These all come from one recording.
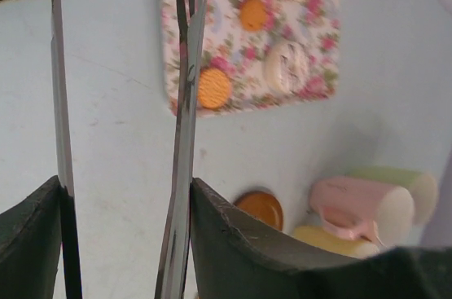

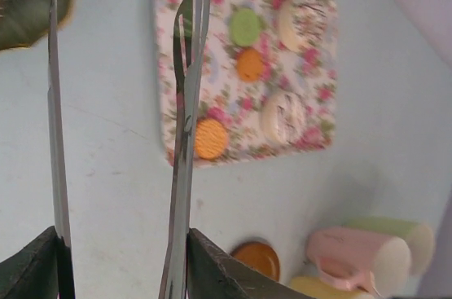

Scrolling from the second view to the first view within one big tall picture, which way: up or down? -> down
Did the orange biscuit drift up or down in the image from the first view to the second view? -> down
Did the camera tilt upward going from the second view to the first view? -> no
